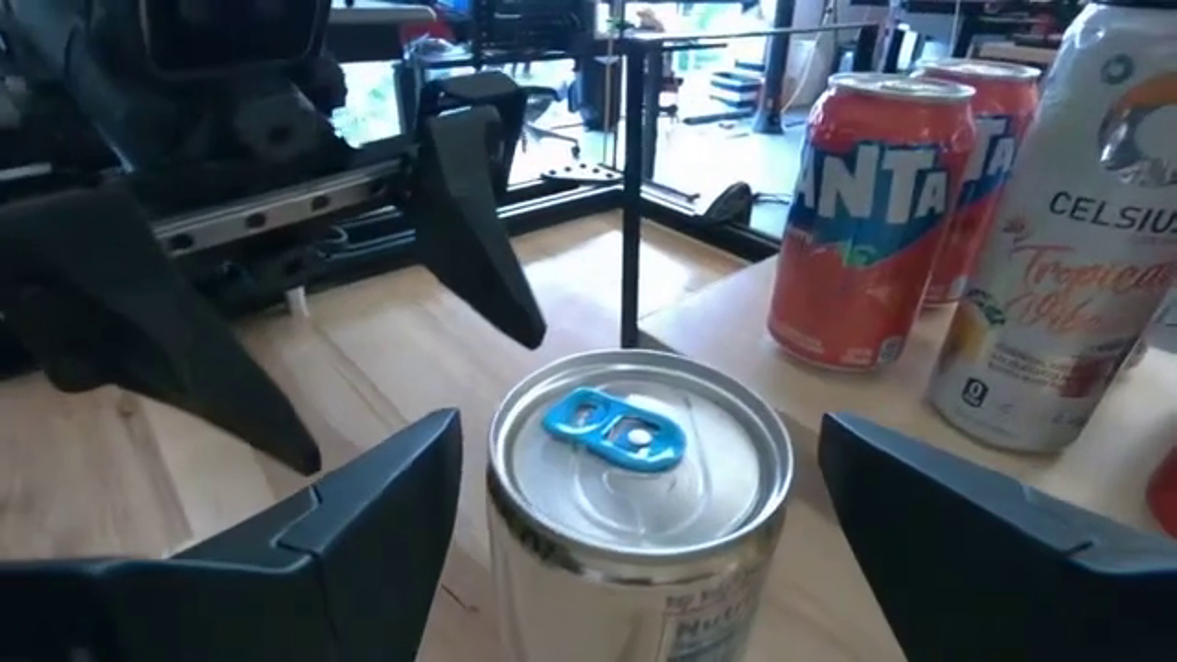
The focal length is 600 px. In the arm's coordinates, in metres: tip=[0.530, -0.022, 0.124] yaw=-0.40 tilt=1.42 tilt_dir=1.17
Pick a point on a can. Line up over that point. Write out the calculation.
Can: pixel (639, 471)
Going straight down, the gripper lands at: (655, 448)
Gap right in the image ≈ -0.003 m
Gap up in the image ≈ -0.005 m
Image right, in the arm's axes = (cos(yaw), sin(yaw)) = (cos(-0.40), sin(-0.40)) = (0.921, -0.389)
Image up, in the arm's axes = (-sin(yaw), cos(yaw)) = (0.389, 0.921)
Move = gap right × image right + gap up × image up = -0.003 × (0.921, -0.389) + (-0.005) × (0.389, 0.921) = (-0.005, -0.003) m
New position = tip + move = (0.530, -0.022) + (-0.005, -0.003) = (0.525, -0.025) m
Length of the move = √((-0.005)² + (-0.003)²) = 0.006 m
Already lined up (within 0.02 m)? 0.006 < 0.02, so yes
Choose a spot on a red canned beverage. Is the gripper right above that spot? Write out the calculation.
Red canned beverage: pixel (892, 131)
Going straight down, the gripper lands at: (655, 448)
Gap right in the image ≈ 0.097 m
Gap up in the image ≈ 0.141 m
Image right, in the arm's axes = (cos(yaw), sin(yaw)) = (cos(-0.40), sin(-0.40)) = (0.921, -0.389)
Image up, in the arm's axes = (-sin(yaw), cos(yaw)) = (0.389, 0.921)
Move = gap right × image right + gap up × image up = 0.097 × (0.921, -0.389) + 0.141 × (0.389, 0.921) = (0.144, 0.092) m
New position = tip + move = (0.530, -0.022) + (0.144, 0.092) = (0.674, 0.070) m
Length of the move = √(0.144² + 0.092²) = 0.171 m
Lined up (within 0.02 m)? 0.171 ≥ 0.02, so no
